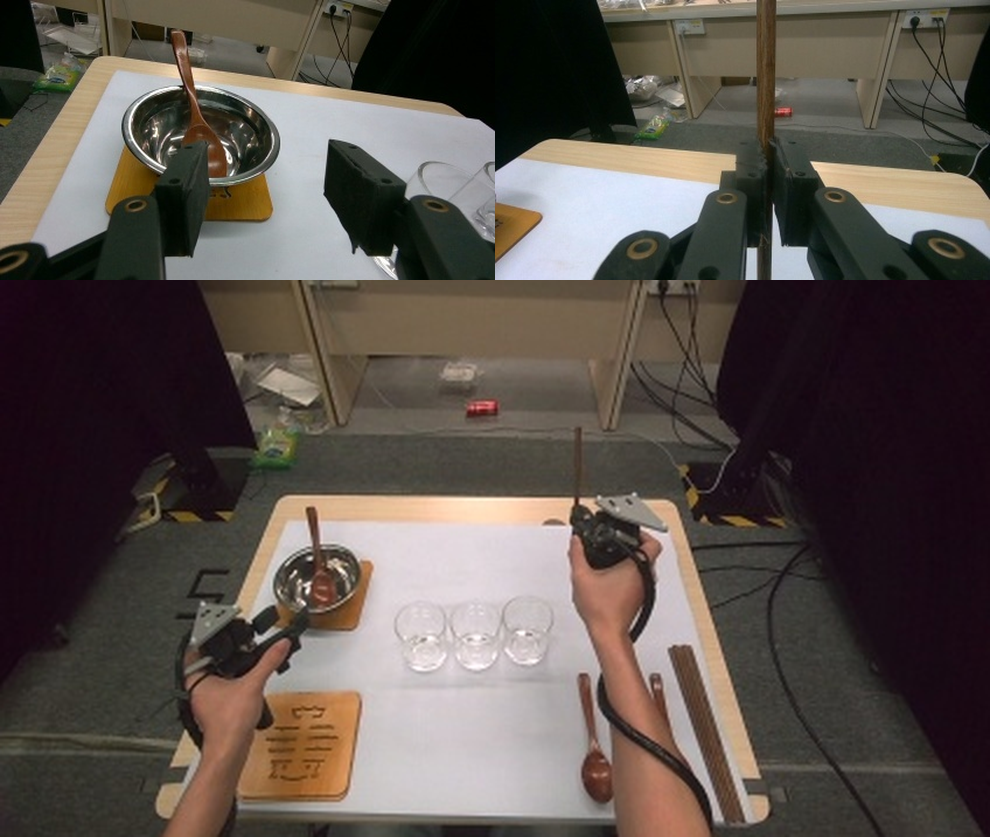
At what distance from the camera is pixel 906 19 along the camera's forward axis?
3.933 feet

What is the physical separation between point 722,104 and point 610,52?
93.1cm

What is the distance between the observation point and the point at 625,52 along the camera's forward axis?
1.701 meters

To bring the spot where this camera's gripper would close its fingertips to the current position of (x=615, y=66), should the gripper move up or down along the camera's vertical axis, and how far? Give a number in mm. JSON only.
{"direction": "up", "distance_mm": 395}

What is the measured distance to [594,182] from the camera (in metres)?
0.393

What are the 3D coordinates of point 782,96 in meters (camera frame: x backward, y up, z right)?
(-2.068, 0.360, 0.327)

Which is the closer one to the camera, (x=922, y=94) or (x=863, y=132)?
(x=863, y=132)

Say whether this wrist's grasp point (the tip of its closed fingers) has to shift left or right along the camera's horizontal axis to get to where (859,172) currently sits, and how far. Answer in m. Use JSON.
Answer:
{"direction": "right", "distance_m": 0.171}

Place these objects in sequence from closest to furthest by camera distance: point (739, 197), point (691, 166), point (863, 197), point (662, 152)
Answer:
point (739, 197)
point (863, 197)
point (691, 166)
point (662, 152)

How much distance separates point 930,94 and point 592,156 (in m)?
2.187

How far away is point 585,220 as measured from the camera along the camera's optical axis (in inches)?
13.08

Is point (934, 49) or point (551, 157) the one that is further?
point (934, 49)

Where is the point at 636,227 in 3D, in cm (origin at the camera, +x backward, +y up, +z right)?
(-31.7, -10.8, -13.3)

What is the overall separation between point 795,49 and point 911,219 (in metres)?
1.288

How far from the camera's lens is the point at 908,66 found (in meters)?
1.327

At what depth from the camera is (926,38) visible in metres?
1.221

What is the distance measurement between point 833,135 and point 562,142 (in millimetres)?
1402

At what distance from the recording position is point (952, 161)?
1.273 m

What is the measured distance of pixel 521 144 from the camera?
1274 mm

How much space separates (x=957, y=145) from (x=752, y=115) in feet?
4.042

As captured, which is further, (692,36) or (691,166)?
(692,36)

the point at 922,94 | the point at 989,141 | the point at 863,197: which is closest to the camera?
the point at 863,197

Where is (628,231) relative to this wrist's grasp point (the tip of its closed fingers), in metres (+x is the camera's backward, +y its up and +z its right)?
(-0.199, -0.106, -0.149)

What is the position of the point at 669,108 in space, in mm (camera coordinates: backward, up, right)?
(-1995, 247, -574)

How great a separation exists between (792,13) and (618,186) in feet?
4.034

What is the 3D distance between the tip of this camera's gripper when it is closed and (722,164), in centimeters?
32.5

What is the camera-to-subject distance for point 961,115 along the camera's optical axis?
1631mm
